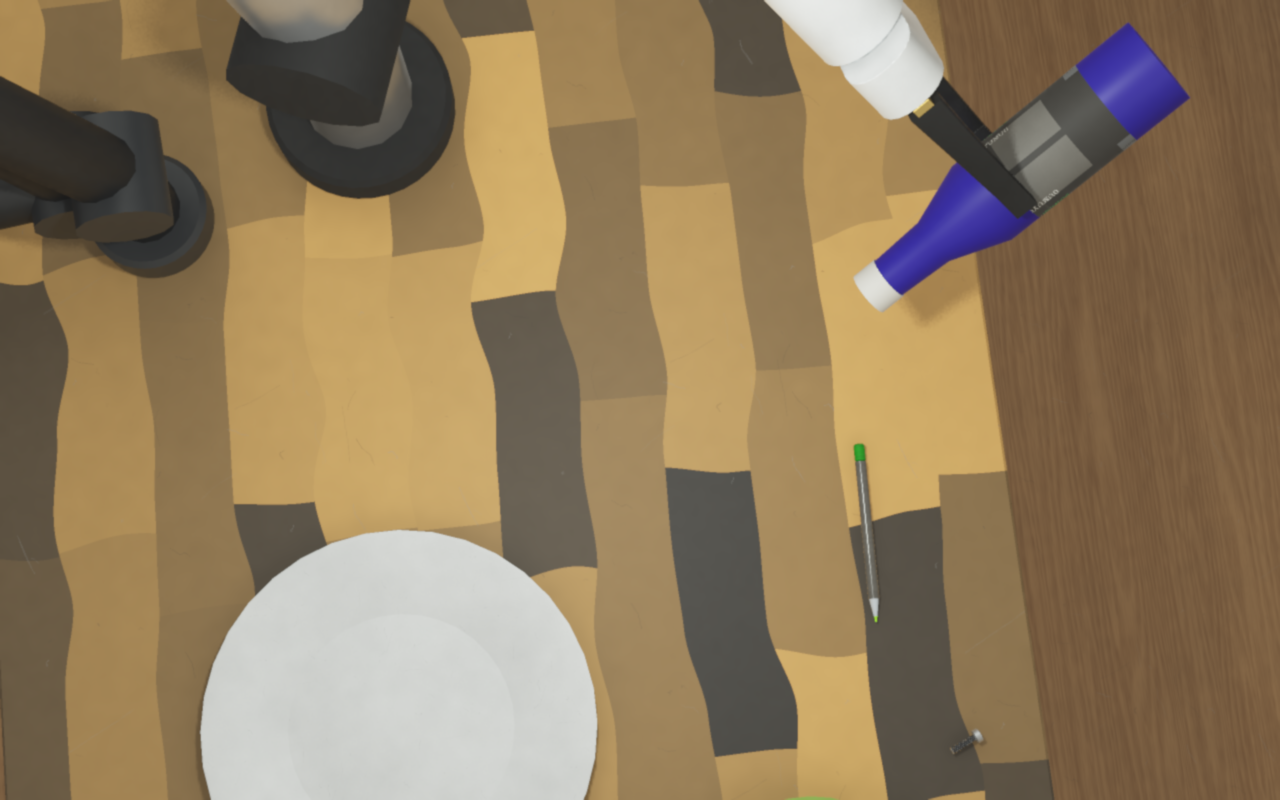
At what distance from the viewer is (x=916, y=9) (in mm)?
1444

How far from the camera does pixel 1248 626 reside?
83.50 inches

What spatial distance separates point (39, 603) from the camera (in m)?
1.37

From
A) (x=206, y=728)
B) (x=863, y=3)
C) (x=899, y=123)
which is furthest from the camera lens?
(x=899, y=123)

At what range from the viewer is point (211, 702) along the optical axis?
1.34 meters

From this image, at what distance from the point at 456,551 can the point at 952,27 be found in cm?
112.8

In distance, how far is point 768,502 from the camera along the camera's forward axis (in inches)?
54.31

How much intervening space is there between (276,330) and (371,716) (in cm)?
27.6

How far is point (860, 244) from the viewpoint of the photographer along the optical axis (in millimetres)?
1413

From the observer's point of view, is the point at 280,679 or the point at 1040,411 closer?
the point at 280,679

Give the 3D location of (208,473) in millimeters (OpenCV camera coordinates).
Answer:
(-297, 51, 1382)

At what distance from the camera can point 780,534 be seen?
4.513ft

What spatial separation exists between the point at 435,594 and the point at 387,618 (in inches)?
1.44

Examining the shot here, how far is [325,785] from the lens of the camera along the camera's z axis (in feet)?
4.40

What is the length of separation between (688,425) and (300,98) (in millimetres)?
350

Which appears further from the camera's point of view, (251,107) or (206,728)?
(251,107)

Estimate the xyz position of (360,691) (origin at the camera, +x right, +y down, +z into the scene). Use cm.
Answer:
(-18.8, 19.6, 135.2)
